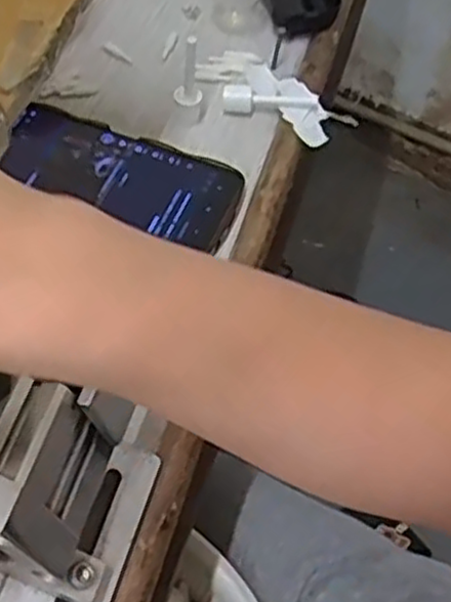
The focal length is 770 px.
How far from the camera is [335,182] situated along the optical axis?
1.488 metres

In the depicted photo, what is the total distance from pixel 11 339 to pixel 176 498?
20.9cm

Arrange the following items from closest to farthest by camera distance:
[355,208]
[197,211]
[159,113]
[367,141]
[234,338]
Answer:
[234,338] → [197,211] → [159,113] → [355,208] → [367,141]

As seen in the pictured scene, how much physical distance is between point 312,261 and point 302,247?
34 mm

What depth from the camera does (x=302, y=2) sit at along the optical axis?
0.636 meters

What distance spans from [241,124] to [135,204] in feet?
0.357

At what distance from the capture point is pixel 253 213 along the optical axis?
500 mm

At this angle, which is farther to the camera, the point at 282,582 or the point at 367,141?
the point at 367,141

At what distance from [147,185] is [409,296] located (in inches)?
43.06

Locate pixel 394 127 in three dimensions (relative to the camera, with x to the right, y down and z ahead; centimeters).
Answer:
(33.8, -35.0, 163.0)

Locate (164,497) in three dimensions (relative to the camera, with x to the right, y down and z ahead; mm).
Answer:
(-31, 99, 381)

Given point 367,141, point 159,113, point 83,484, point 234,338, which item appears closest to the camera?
point 234,338

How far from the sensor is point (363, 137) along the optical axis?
5.456 feet

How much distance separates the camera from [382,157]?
1666mm

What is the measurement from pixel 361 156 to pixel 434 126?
0.158m

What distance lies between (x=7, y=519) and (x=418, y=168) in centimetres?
148.6

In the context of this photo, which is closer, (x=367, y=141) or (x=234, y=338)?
(x=234, y=338)

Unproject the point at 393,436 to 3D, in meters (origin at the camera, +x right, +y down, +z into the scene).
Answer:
(0.053, 0.043, 0.248)

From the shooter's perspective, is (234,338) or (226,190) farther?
(226,190)

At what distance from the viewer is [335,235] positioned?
59.18 inches

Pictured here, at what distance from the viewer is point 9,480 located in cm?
28.1

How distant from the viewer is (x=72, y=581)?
12.70 inches

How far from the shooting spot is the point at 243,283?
236 millimetres
